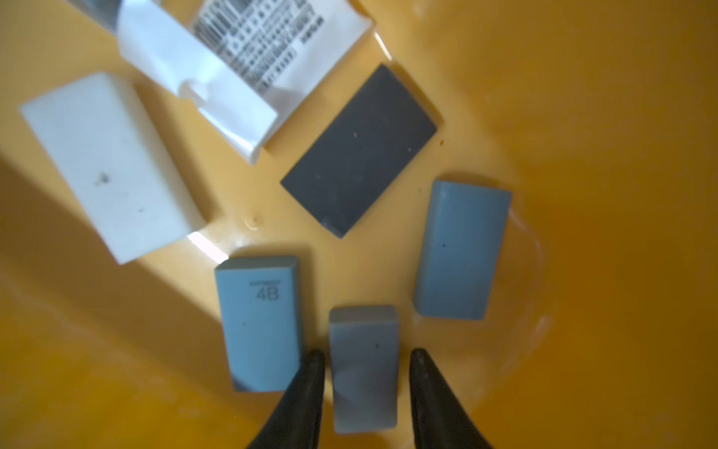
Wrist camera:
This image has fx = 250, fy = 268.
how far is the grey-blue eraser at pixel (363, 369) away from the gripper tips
Something like 0.8 centimeters.
